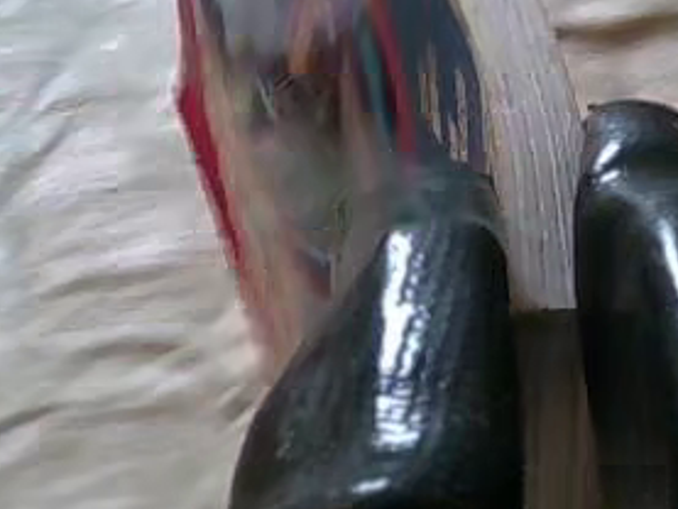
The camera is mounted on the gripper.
Input: How far away from the viewer does the point at [28, 370] sit (cm)? Leave out the unit.
Output: 60.0
Input: Which one is deeper in the image, the point at [108, 45] or the point at [539, 37]?
Output: point at [108, 45]
Input: Can you tell how far the point at [184, 265] is from the camera (cm)? Leave out the unit.
Output: 64.3
